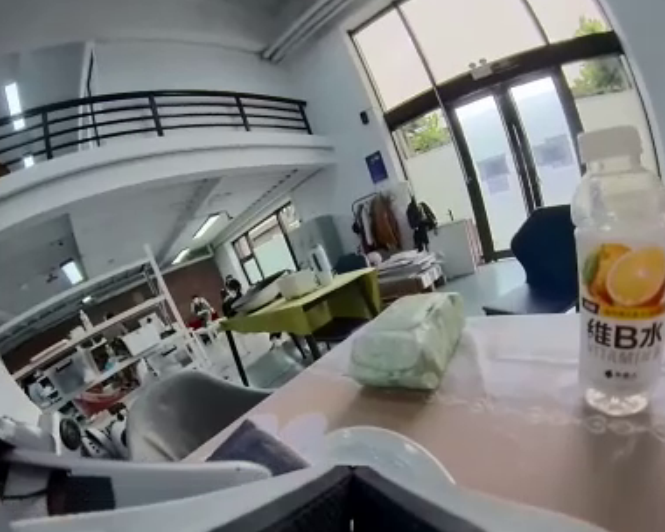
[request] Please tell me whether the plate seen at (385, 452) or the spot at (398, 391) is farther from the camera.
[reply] the spot at (398, 391)
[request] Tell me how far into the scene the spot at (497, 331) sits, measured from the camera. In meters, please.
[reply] 0.298 meters
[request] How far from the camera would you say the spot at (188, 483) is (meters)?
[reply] 0.063 meters
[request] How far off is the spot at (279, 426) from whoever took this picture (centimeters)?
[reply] 26.7 centimeters
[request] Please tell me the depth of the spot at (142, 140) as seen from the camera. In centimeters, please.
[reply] 257.7 centimeters
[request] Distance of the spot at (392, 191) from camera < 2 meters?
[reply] no
